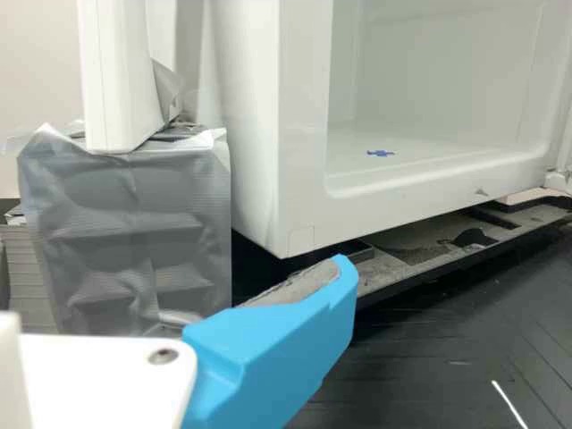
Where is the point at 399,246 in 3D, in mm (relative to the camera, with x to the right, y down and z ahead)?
(84, 24, 297)

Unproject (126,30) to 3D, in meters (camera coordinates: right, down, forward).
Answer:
(-0.072, -0.081, 0.175)

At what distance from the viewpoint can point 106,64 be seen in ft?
0.557

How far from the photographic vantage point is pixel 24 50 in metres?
0.562

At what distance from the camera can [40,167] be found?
0.572ft

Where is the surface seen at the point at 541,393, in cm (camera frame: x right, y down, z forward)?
(11.8, 8.5, 18.5)

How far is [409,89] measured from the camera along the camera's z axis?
0.483m

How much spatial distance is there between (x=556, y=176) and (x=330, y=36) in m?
0.294

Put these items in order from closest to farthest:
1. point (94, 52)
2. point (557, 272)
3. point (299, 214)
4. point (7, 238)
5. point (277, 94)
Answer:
point (94, 52) → point (277, 94) → point (299, 214) → point (557, 272) → point (7, 238)

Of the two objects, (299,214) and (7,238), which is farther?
(7,238)

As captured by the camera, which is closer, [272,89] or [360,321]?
[272,89]

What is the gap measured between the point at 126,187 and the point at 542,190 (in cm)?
41.6

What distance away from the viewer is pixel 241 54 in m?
0.216

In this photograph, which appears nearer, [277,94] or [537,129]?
[277,94]

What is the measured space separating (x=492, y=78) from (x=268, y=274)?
0.306m

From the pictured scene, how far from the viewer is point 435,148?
38.0cm

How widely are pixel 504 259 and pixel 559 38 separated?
0.659 feet

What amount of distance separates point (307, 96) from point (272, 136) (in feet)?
0.091

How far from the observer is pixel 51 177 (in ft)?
0.581

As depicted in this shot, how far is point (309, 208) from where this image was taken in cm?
22.7

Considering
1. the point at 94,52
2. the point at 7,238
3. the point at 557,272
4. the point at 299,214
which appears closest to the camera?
the point at 94,52

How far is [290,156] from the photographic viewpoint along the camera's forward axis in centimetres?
21.0

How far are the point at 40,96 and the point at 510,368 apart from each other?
2.196ft
